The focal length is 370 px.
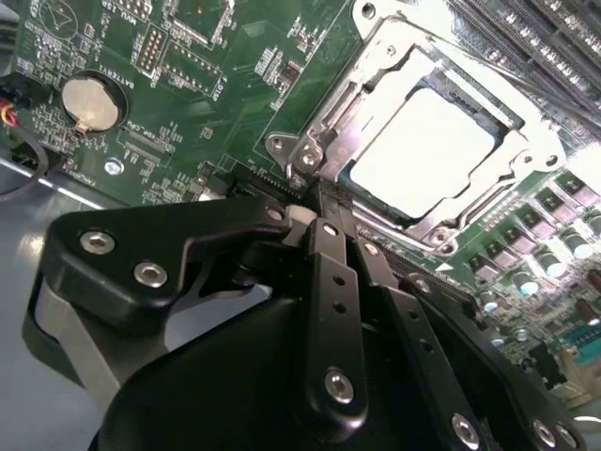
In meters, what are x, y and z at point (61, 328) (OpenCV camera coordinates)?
(-0.046, 0.021, 0.072)

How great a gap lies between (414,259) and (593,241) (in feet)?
0.27

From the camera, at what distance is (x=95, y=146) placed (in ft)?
0.50

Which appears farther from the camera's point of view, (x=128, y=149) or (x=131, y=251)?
(x=128, y=149)

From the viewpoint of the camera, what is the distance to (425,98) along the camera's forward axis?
0.13m

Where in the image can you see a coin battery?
[92,101]

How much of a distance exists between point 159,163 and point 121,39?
0.05 m

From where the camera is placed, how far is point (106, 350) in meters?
0.07

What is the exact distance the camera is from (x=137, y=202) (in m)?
0.17

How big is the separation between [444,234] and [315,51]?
95mm

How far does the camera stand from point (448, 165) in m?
0.14

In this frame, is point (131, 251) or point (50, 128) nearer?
point (131, 251)

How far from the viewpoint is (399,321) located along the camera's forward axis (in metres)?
0.09

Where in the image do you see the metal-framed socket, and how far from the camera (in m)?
(376, 57), 0.124 m

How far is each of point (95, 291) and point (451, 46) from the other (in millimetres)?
127

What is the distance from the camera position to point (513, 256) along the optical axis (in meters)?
0.17

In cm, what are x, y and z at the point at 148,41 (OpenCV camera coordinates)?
(-5.2, -6.3, 12.8)

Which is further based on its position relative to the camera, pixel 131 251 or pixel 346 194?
pixel 346 194

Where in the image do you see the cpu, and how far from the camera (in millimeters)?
(422, 146), 139 millimeters

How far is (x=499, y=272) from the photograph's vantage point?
0.18 meters
